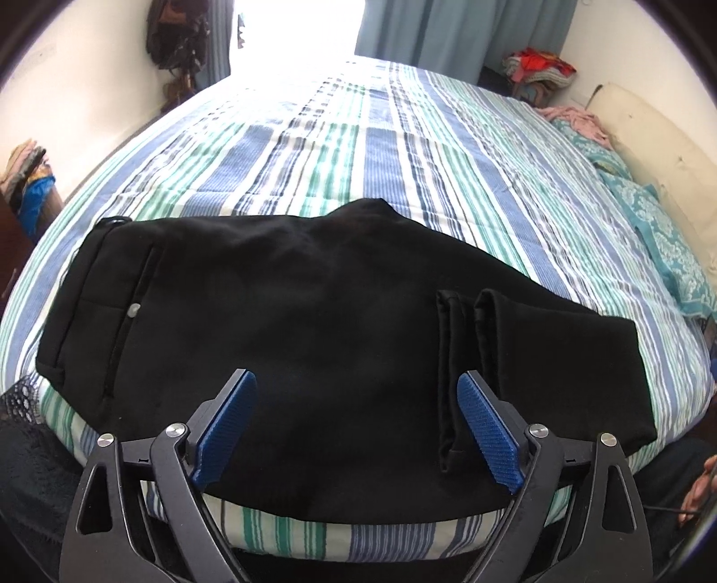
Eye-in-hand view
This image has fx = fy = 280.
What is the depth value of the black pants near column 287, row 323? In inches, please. Approx. 7 inches
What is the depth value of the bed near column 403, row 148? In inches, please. Approx. 16 inches
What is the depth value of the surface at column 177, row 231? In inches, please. Approx. 7 inches
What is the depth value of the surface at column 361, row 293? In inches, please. Approx. 8 inches
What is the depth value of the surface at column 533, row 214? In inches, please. Approx. 15 inches
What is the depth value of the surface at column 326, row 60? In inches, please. Approx. 37 inches
